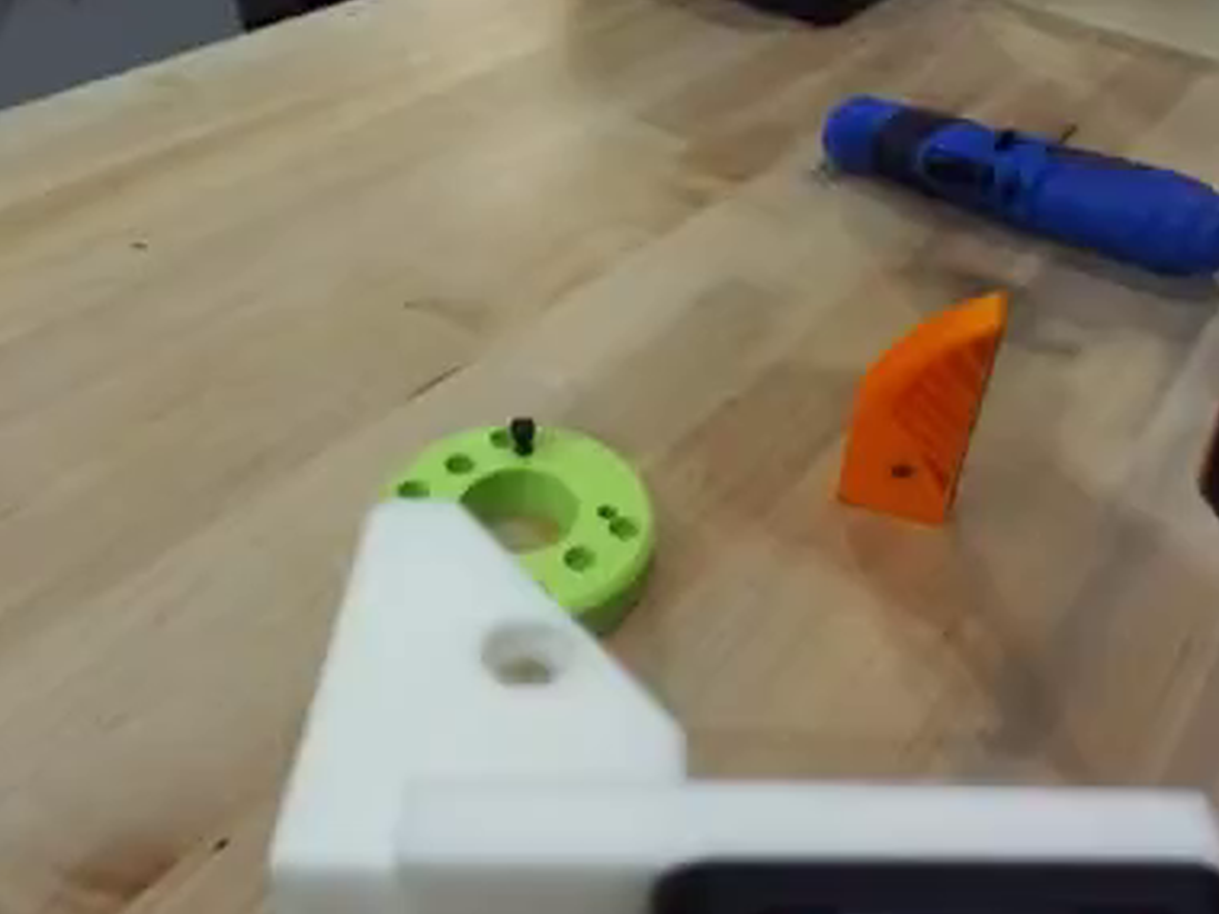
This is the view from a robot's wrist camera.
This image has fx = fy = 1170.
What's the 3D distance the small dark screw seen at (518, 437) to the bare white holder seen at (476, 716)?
About 29.1 cm.
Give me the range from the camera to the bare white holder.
About 10.2 cm.
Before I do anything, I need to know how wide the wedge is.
About 3.9 cm.
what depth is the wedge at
About 38.6 cm.
